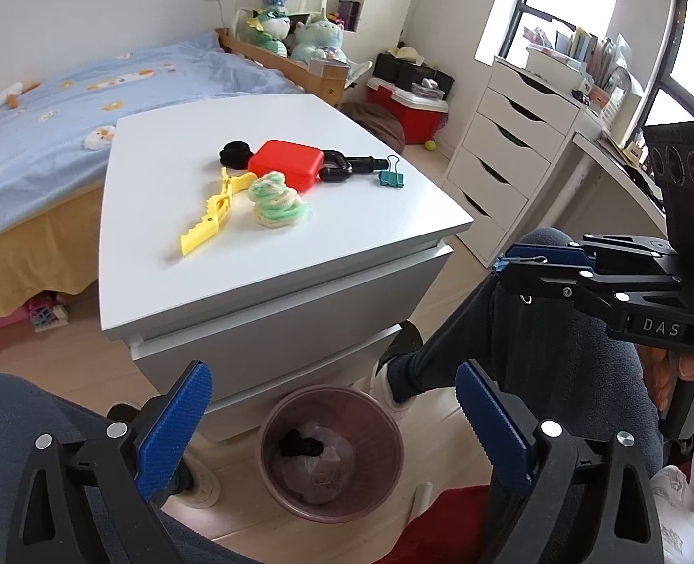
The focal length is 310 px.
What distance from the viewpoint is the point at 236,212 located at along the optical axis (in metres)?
0.23

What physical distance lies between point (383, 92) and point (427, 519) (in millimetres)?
1772

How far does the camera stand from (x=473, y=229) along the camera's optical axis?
3.459 ft

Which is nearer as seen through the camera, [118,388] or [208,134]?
[208,134]

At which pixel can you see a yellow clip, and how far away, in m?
(212, 214), 0.203 m

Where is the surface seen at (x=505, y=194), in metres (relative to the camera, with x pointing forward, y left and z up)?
(0.893, -0.534, 0.291)

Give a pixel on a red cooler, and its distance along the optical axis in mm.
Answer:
(405, 108), 1392 mm

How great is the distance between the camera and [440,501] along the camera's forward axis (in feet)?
0.96

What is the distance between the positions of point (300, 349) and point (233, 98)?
407mm

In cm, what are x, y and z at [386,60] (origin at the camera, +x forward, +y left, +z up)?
(138.5, -23.6, 125.3)

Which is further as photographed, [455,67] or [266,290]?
[455,67]

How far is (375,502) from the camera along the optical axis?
1.098 ft

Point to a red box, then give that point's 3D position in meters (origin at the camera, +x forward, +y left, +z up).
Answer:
(292, 162), at (0.258, 0.048, 0.108)

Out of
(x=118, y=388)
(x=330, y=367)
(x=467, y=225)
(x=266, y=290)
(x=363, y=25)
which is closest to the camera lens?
(x=266, y=290)

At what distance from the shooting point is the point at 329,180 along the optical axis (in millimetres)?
283

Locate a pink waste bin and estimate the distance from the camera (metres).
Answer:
[383,471], 0.411 metres

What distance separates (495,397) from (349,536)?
0.58 m

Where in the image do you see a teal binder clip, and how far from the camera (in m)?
(391, 178), 0.305 m

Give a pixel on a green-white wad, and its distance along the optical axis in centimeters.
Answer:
(276,199), 21.4 centimeters

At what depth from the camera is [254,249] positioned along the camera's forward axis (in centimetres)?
20.8

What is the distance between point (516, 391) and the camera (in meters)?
0.26

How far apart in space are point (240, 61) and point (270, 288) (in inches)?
35.60

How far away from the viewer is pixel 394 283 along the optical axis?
31.7cm
